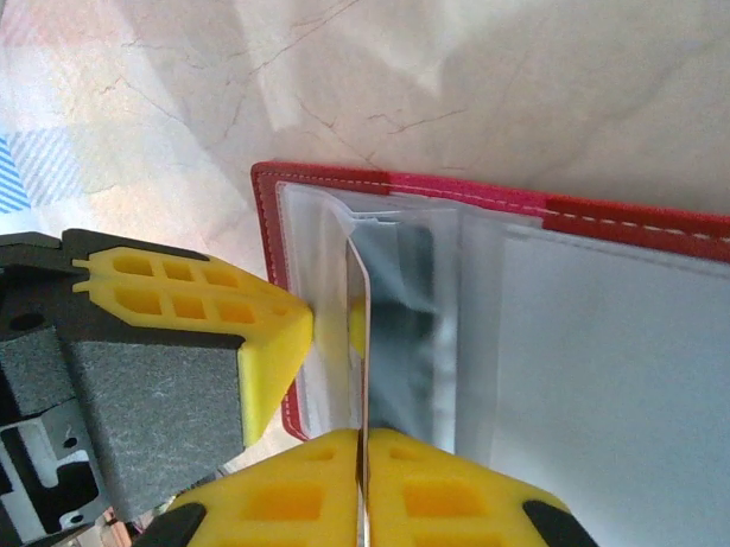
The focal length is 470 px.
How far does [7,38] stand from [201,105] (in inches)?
10.68

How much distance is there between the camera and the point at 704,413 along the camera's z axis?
0.238ft

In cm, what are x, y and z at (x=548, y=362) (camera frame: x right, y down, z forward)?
(3.6, 1.7, 9.1)

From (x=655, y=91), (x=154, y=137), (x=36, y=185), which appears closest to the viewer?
(x=655, y=91)

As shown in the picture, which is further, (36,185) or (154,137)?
(36,185)

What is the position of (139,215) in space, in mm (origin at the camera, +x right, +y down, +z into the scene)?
(-125, -32, 254)

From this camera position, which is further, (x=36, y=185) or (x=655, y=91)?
(x=36, y=185)

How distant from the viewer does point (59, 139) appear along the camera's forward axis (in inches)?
12.47

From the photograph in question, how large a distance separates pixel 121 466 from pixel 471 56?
11.5 centimetres

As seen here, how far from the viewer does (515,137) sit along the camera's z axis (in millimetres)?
87

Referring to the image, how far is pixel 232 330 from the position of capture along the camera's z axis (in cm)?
11.3

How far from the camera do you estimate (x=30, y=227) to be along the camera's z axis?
1.755 ft

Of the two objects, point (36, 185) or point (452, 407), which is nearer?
point (452, 407)

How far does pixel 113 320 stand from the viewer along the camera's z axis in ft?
0.32

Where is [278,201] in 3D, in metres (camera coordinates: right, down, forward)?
(-0.027, -0.023, 0.146)

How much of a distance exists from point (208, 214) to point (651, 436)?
0.17 metres

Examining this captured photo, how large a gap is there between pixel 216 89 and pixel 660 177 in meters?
0.13

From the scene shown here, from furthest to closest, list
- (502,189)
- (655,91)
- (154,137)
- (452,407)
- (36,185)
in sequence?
(36,185) > (154,137) > (452,407) > (502,189) > (655,91)

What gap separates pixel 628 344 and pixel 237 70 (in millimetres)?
128

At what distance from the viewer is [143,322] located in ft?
0.33

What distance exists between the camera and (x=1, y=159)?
1.627 ft

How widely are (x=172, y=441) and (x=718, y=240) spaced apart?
0.11 meters

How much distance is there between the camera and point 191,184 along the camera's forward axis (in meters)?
0.19
